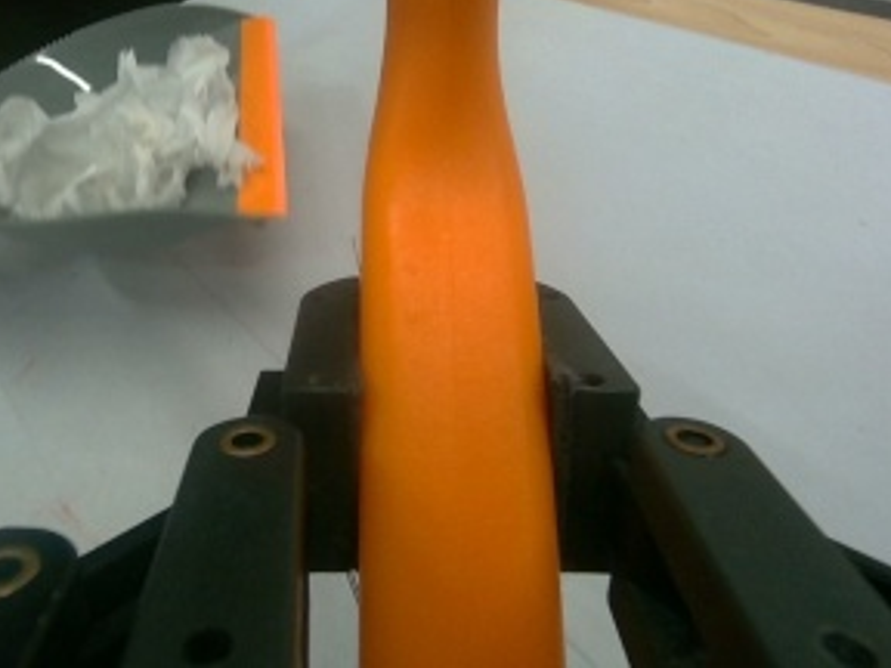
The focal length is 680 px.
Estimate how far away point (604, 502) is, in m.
0.08
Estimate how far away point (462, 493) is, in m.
0.07
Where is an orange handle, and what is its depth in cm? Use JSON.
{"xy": [459, 530], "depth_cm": 7.2}
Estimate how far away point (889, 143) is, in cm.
29.2
